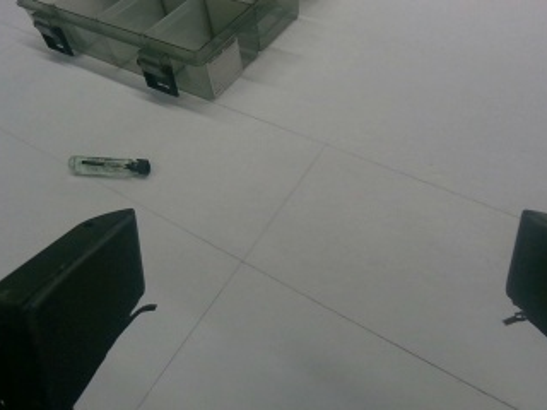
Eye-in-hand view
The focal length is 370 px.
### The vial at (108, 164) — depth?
About 23.8 centimeters

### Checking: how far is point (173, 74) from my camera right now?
About 25.7 centimeters

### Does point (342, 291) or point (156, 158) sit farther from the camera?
Point (156, 158)

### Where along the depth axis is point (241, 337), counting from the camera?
About 17.5 centimeters

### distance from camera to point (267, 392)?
About 16.2 centimeters

